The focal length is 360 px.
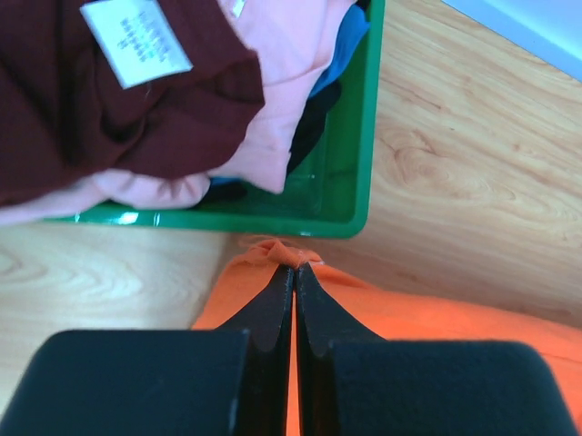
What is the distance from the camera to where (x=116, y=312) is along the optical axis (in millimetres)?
271

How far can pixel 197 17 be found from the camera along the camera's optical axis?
149 millimetres

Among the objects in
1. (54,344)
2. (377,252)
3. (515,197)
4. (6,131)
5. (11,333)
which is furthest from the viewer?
(515,197)

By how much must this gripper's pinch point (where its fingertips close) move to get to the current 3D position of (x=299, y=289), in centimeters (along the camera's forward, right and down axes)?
(-4.1, 0.2, 0.1)

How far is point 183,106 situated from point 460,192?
0.926 feet

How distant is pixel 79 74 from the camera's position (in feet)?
0.520

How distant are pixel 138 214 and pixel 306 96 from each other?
131 mm

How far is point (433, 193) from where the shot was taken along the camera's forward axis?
1.130 feet

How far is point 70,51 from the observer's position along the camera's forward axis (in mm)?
152

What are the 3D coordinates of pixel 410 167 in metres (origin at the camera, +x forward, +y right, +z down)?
(0.336, 0.107, -0.050)

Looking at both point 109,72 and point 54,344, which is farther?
point 109,72

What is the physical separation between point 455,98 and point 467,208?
0.359 ft

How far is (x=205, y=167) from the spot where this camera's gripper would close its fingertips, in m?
0.093

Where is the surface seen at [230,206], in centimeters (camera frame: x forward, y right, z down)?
(27.1, -5.1, -1.1)

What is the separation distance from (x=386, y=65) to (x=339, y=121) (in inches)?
3.46

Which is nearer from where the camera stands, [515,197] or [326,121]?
[326,121]

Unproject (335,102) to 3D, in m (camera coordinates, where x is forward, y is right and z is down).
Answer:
(0.265, 0.028, -0.089)

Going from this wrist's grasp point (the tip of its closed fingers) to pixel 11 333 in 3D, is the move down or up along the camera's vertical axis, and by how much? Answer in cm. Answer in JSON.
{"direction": "down", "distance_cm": 6.1}

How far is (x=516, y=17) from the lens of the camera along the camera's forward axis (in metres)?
0.358

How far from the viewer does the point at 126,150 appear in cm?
17.7

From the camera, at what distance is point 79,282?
0.263m

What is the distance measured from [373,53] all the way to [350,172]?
8.6 centimetres

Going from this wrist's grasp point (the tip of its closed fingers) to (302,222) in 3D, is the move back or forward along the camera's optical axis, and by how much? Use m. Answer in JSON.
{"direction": "forward", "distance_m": 0.096}

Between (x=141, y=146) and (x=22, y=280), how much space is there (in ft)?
0.530

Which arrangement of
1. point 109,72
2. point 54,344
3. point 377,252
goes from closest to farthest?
point 54,344
point 109,72
point 377,252

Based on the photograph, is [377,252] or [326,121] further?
[377,252]

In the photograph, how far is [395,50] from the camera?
324 millimetres
